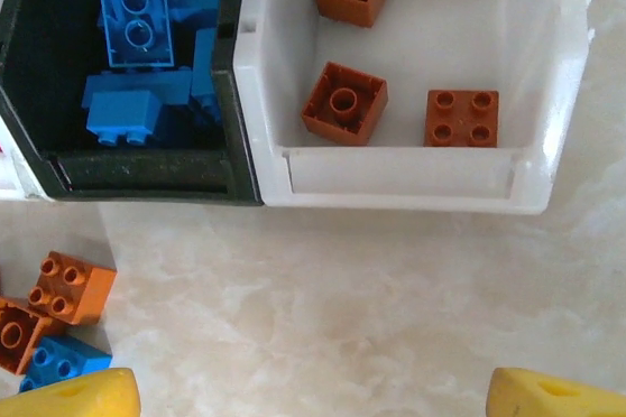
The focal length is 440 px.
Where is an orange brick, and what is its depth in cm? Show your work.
Location: (72, 287)
Edge pixels: (38, 278), (105, 301)
Apparent size = √((105 - 38)² + (301 - 278)²) = 71 px
Real size ≈ 3.7 cm
Distance from the camera = focal length × real size / apparent size = 440 × 3.7 / 71 = 22.9 cm
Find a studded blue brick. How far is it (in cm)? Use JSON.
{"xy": [62, 359], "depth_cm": 21.9}
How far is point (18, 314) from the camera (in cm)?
23.5
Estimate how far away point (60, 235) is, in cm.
26.3
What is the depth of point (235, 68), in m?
0.166
